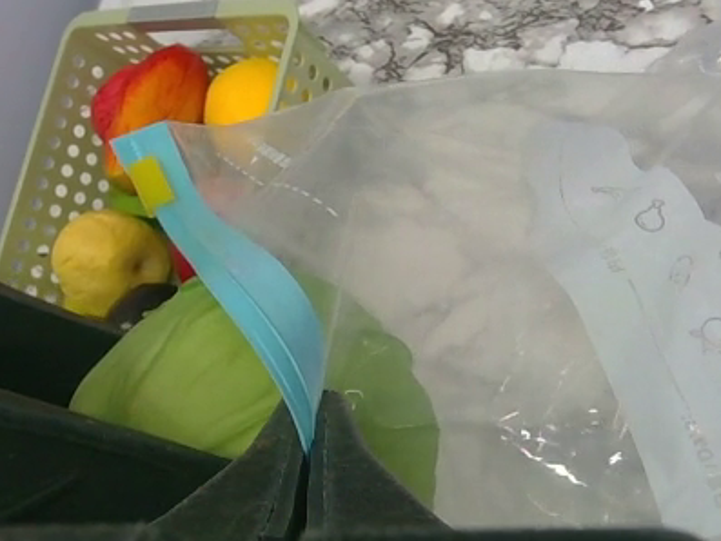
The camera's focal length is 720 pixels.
If you stretched a string from the spot at (511, 354) straight to the spot at (144, 434), how long would it be? Tell me briefly.
The 3D distance between the spot at (511, 354) and the spot at (144, 434) comes to 26.0 centimeters.

If you stretched a string from the spot at (602, 31) straight to the spot at (173, 483), how long would it be? Tell me briefly.
The 3D distance between the spot at (602, 31) and the spot at (173, 483) comes to 34.0 centimeters.

If you stretched a string from the spot at (473, 173) straight to the spot at (55, 113), how long would it be? Tell me briefly.
The 3D distance between the spot at (473, 173) and the spot at (55, 113) comes to 28.9 centimeters.

